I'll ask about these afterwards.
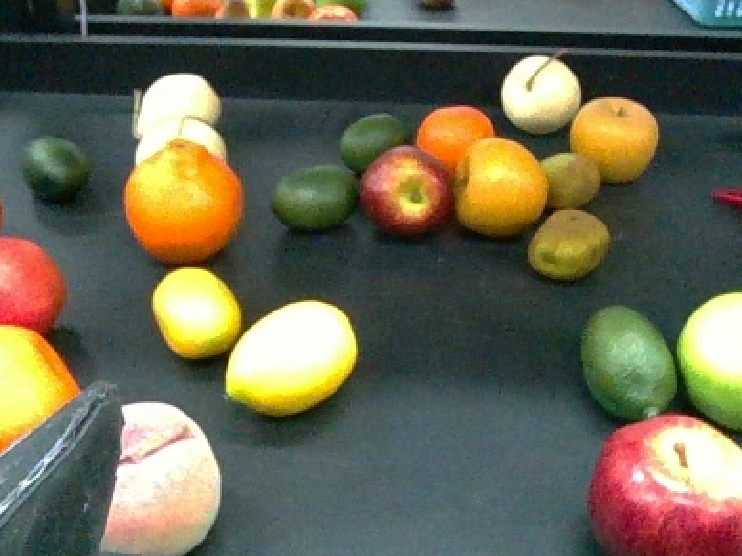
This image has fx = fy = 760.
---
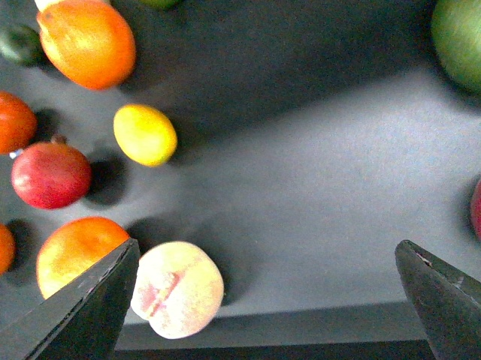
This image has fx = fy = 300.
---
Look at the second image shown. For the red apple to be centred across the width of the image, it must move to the right.
